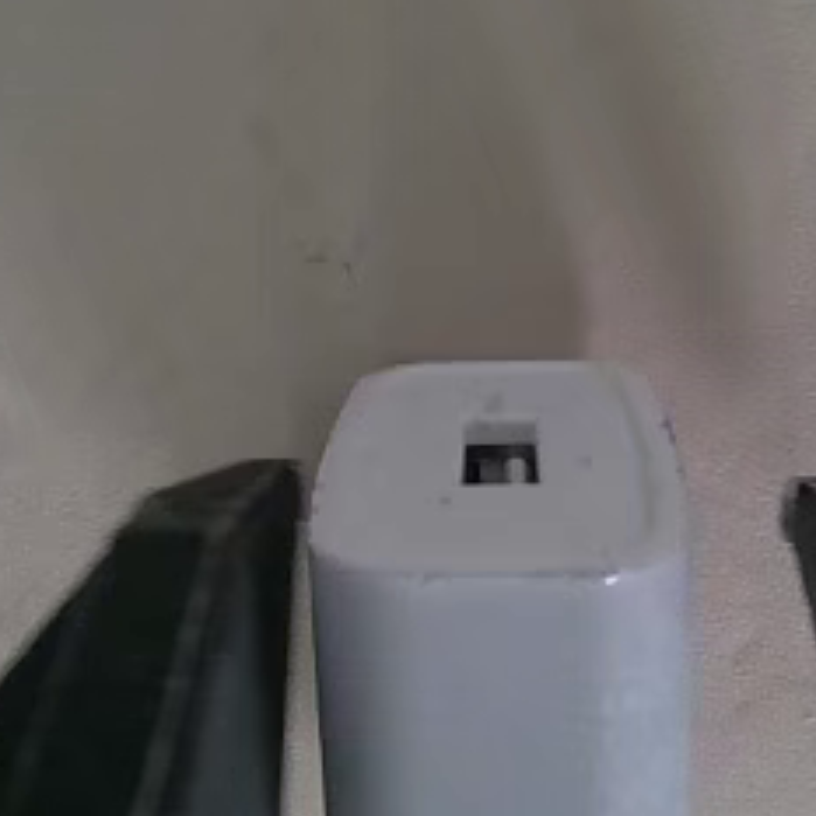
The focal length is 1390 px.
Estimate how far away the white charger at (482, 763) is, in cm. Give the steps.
Real size ≈ 2.3 cm
Edge pixels: (322, 767), (689, 758)
Size in pixels = sqrt((689 - 322)^2 + (767 - 758)^2) = 367 px
Depth = focal length * real size / size in pixels = 1390 * 2.3 / 367 = 8.7 cm
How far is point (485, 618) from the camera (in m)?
0.08
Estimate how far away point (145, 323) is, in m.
0.11
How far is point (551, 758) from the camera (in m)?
0.08
